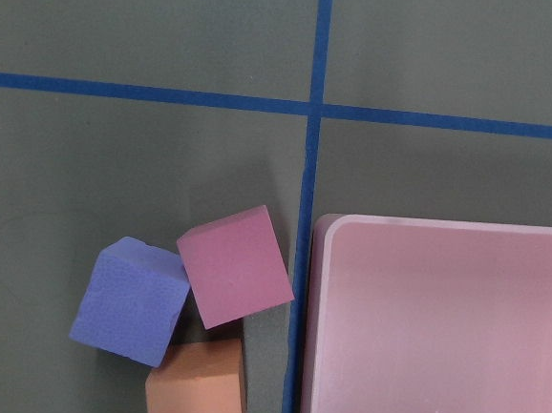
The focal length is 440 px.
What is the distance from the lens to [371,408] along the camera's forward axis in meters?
0.352

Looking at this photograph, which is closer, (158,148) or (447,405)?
(158,148)

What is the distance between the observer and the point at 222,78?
331 millimetres

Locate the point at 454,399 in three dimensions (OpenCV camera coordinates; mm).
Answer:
(144, 156, 355)

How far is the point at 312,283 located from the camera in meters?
0.309

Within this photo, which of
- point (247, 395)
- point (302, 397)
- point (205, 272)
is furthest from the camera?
point (247, 395)

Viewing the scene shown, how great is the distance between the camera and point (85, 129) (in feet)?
1.080

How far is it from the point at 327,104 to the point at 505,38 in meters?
0.149

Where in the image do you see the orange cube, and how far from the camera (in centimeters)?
(194, 391), 28.8 centimeters

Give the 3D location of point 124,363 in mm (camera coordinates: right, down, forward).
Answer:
(-117, 122, 343)

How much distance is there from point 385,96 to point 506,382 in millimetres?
251

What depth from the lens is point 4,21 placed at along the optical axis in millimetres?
321

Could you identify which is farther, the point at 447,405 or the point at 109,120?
the point at 447,405

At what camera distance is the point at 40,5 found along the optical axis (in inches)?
12.64

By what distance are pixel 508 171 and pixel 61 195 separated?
0.345 meters

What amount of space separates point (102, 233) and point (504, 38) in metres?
0.343

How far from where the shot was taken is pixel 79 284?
0.337m

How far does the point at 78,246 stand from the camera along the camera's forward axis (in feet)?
1.100
